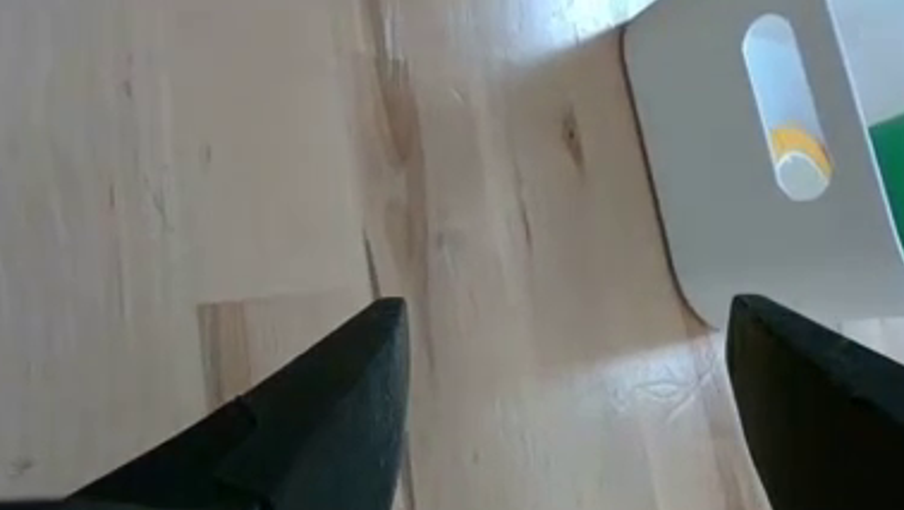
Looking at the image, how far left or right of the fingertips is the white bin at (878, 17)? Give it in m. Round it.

Close to 0.16 meters to the right.

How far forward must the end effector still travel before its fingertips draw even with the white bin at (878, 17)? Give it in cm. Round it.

28 centimeters forward.

